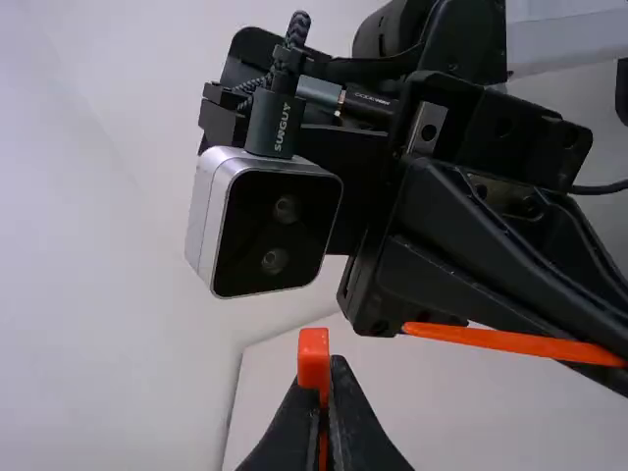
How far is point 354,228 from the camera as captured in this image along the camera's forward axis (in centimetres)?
15.6

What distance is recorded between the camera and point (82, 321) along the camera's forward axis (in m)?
0.549

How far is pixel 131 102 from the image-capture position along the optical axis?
788mm

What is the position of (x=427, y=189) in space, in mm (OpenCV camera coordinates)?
(33, -15, 119)

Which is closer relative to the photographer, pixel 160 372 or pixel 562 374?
pixel 562 374

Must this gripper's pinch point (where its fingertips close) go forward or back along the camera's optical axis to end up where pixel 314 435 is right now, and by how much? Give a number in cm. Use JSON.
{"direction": "back", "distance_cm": 3.2}

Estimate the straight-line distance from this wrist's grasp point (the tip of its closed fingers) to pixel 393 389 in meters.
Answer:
0.667

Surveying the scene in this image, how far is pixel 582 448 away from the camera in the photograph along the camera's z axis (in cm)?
49.3

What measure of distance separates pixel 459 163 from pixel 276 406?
2.497 feet

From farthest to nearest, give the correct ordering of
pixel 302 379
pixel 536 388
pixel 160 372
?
pixel 160 372
pixel 536 388
pixel 302 379

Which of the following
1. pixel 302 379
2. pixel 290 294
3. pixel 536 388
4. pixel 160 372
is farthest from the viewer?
pixel 290 294

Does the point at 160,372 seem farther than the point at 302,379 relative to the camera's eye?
Yes

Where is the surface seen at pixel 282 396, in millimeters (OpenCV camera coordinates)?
(-85, 332, 805)

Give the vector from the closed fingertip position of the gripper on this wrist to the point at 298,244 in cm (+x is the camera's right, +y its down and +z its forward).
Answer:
(-0.8, -3.3, 3.1)

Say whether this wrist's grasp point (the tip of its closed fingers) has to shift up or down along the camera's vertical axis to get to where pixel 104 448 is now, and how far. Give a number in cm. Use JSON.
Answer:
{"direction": "down", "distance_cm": 24.1}

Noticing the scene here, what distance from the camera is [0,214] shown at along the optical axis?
0.493 metres

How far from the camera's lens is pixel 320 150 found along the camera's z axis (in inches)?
5.35

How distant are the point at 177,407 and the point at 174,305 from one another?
21.2 centimetres

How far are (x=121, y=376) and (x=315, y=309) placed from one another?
523 millimetres

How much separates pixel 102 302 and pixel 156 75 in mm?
467

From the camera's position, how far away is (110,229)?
27.66 inches

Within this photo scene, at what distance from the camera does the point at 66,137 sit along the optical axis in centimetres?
68.8

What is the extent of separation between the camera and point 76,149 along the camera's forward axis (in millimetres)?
698

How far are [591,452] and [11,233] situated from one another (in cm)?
80.1

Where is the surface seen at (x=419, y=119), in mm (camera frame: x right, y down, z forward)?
(34, -42, 135)

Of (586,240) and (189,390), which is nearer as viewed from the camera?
(586,240)

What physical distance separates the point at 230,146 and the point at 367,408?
85mm
